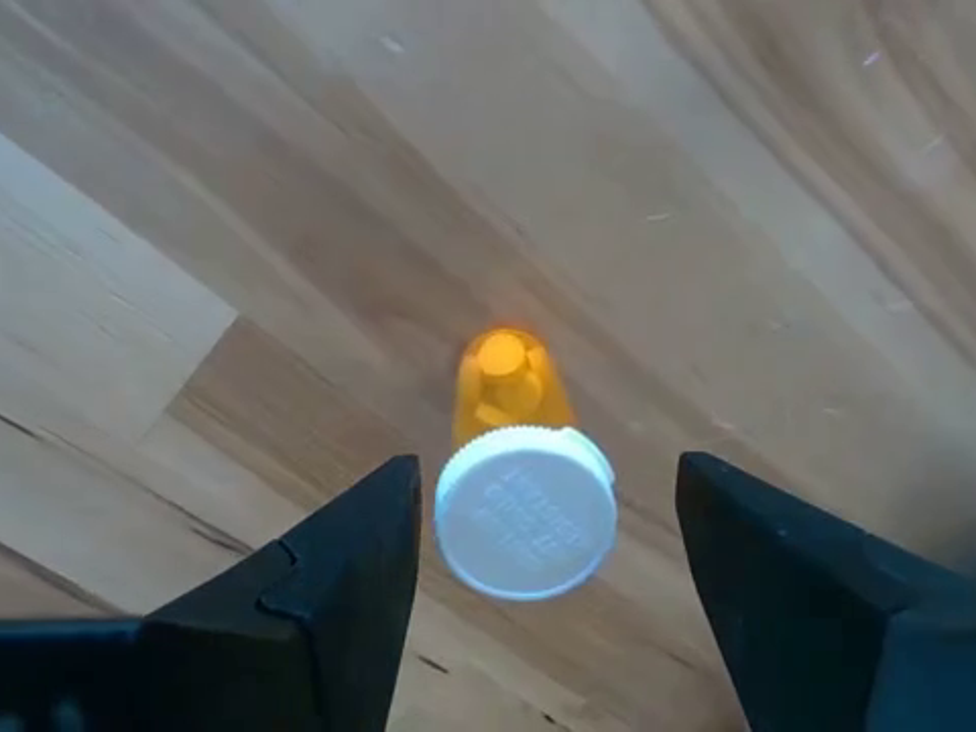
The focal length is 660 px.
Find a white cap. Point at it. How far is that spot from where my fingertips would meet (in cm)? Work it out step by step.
Where the fingertips would meet: pixel (560, 480), depth ≈ 10.9 cm
White cap: pixel (527, 480), depth ≈ 8.9 cm
Ahead = object depth − fingertip depth = 8.9 − 10.9 = -2.0 cm
Right of the fingertips ≈ -0.6 cm
Down from the fingertips ≈ -0.3 cm
Total distance = √(ahead² + right² + down²) = √((-2.0)² + (-0.6)² + (-0.3)²) = 2.1 cm
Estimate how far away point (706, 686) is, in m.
0.18
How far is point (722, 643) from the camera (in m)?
0.09
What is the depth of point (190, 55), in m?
0.12
